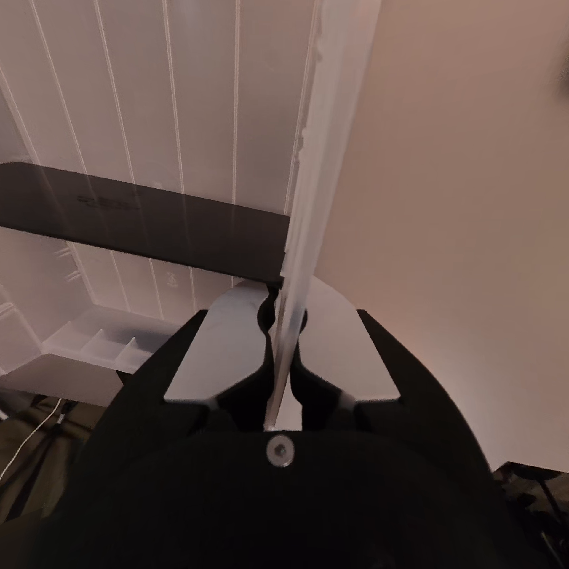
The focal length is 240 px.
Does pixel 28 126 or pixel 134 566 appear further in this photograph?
pixel 28 126

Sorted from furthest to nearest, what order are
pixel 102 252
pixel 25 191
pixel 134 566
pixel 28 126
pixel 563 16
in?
pixel 102 252 > pixel 28 126 > pixel 25 191 > pixel 563 16 > pixel 134 566

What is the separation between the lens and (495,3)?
0.10 metres

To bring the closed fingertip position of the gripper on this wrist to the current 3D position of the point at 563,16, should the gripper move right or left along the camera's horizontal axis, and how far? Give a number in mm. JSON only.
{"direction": "right", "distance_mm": 111}

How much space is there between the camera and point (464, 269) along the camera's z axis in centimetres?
15.8

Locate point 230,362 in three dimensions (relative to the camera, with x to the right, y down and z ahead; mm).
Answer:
(-17, 24, 74)

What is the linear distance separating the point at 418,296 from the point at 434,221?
0.184 feet

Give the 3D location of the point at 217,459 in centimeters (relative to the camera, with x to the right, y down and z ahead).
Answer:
(-1.4, 3.6, 4.9)

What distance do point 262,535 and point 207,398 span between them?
0.03m

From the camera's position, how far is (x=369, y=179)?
138 mm

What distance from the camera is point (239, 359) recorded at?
75 millimetres

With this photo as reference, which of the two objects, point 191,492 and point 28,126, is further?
point 28,126

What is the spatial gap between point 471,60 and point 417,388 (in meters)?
0.14

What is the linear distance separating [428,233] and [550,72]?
0.08 meters

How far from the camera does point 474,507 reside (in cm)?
4.5

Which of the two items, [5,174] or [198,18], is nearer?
[198,18]

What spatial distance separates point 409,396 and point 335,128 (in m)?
0.07

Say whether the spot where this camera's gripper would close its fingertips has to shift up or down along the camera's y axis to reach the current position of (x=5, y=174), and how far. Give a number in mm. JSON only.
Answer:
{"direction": "up", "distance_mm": 58}

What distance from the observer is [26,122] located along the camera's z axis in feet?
0.50

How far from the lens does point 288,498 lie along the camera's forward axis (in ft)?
0.14

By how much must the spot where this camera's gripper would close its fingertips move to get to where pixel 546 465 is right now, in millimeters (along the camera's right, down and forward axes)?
(309, 219, 135)

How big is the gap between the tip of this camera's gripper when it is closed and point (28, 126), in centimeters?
18.8

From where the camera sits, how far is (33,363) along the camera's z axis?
1.105 ft

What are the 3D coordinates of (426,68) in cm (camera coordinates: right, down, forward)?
(6.4, -9.8, 10.8)

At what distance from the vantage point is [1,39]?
12.9 centimetres

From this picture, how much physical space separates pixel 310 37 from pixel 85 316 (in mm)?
268

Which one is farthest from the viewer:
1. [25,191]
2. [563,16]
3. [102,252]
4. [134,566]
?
[102,252]
